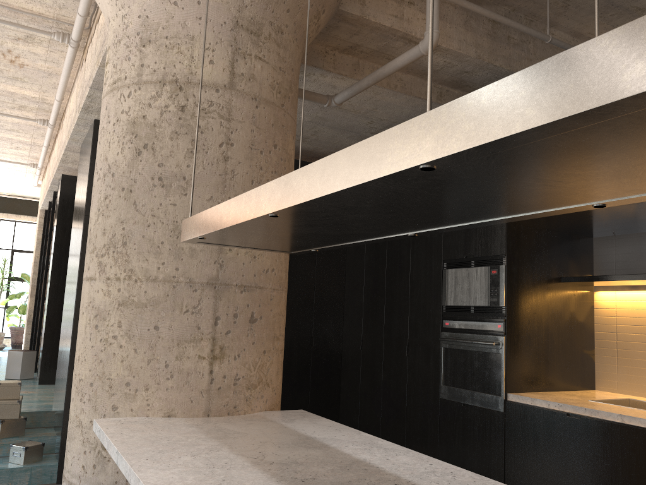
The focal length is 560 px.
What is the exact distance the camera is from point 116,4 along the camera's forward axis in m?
2.88

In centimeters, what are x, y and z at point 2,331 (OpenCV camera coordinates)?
(-681, 189, 1187)

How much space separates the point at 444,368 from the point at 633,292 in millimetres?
1541

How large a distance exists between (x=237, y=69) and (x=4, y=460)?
150 inches

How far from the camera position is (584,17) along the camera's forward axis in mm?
4303

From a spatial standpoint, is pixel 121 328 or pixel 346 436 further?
pixel 121 328

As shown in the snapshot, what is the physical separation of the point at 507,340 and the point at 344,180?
3195 mm

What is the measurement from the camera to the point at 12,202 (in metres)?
11.9

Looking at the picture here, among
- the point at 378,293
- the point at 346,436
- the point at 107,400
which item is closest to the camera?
the point at 346,436

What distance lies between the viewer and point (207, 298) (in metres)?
2.58

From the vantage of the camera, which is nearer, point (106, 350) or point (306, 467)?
point (306, 467)

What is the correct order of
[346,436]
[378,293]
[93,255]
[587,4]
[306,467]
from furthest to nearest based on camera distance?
[378,293] → [587,4] → [93,255] → [346,436] → [306,467]

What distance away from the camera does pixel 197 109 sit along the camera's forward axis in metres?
2.67

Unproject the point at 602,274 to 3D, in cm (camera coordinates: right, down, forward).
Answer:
(224, 26, 449)

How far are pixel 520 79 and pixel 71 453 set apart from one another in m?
2.65

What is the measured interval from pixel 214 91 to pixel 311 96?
136 cm

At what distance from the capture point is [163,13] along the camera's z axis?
2.73 m

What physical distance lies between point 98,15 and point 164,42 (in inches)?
69.8

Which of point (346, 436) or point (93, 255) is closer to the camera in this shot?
point (346, 436)

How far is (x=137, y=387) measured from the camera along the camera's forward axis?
2.49 meters

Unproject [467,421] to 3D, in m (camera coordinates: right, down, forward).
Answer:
(1.09, 1.35, 4.22)

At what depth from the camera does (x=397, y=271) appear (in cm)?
518

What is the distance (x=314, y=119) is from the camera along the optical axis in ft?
16.4
